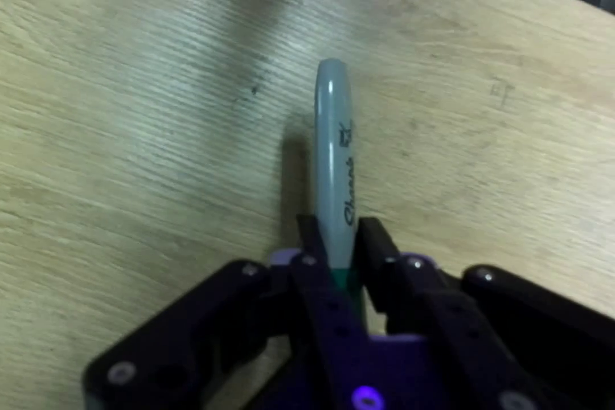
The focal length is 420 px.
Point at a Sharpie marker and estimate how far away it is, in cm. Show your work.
Position in the image: (333, 142)
Edges: (310, 175), (353, 172)
Apparent span = sqrt((353 - 310)^2 + (175 - 172)^2) = 43 px
Real span ≈ 1.7 cm
Distance = focal length * real span / apparent span = 420 * 1.7 / 43 = 16.6 cm
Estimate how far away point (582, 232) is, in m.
0.232
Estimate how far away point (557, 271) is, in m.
0.227
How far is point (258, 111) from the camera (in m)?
0.216
